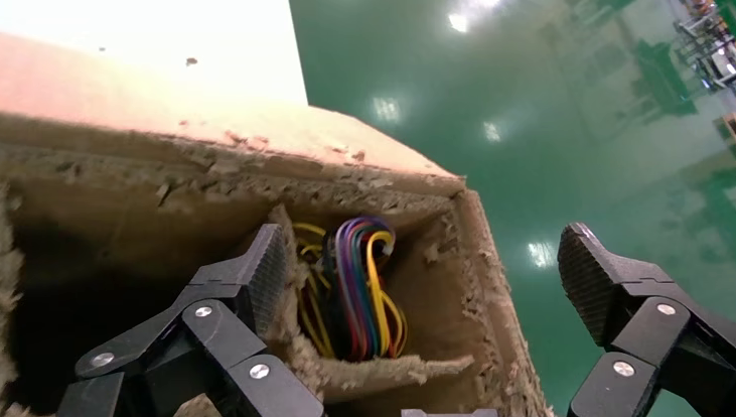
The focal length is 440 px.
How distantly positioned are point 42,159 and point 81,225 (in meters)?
0.041

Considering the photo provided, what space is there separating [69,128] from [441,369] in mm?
172

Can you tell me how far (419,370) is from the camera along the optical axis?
0.634 ft

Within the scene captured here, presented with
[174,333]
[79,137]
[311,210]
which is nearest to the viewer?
[174,333]

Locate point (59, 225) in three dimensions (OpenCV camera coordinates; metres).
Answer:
(-0.120, 0.007, 0.177)

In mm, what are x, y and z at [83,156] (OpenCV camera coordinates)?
(-96, -17, 152)

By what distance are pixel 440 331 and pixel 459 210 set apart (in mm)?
65

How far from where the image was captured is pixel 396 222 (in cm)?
23.8

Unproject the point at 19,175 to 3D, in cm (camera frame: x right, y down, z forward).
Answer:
(-11.2, -1.0, 14.7)

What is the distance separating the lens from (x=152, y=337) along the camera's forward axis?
0.096 metres

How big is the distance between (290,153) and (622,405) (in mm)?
147

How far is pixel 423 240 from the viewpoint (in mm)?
248

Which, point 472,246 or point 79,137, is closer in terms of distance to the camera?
point 79,137

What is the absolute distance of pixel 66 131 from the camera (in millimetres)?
146

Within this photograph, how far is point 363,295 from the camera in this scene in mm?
200

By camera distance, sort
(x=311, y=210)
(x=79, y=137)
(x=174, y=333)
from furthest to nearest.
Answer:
(x=311, y=210), (x=79, y=137), (x=174, y=333)

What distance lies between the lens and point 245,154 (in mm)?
176

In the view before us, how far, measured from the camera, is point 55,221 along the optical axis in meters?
0.174

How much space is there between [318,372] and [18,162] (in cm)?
12.1

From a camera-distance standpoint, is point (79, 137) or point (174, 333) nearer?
point (174, 333)

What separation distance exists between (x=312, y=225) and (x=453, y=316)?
8.6 centimetres

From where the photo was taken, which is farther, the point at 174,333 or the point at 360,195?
the point at 360,195

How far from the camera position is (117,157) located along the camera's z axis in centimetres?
15.7
